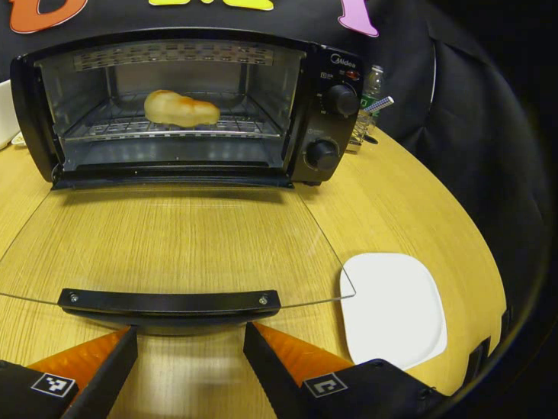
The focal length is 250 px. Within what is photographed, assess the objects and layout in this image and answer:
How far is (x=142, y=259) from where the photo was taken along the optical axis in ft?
0.545

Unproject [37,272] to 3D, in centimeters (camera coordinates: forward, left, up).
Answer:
(12.0, 19.3, -5.9)

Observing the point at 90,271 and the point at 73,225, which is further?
the point at 73,225

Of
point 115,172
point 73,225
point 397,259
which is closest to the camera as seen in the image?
point 73,225

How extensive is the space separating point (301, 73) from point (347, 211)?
0.574 ft

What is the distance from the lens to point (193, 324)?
0.392ft

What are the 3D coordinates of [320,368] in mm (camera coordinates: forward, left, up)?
(90, -27, -79)

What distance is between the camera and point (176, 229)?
0.658ft

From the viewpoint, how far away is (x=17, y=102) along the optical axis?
0.096 metres

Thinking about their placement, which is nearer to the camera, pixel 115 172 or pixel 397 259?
pixel 115 172

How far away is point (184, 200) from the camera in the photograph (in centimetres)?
23.1

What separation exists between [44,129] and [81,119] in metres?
0.074

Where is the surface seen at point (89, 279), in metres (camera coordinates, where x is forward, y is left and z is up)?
(0.136, 0.140, -0.062)

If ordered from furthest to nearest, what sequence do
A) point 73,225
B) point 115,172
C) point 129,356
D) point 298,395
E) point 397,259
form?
point 397,259, point 115,172, point 73,225, point 129,356, point 298,395

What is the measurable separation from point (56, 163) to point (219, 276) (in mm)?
209

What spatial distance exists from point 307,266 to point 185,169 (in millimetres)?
158

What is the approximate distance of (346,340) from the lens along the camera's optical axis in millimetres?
164

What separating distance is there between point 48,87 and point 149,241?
196mm

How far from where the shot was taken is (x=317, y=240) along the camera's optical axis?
0.236 meters

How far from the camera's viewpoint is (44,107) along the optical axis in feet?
0.396

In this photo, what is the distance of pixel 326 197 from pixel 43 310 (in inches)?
12.39

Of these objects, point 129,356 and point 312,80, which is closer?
point 129,356

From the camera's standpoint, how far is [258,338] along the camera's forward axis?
121mm
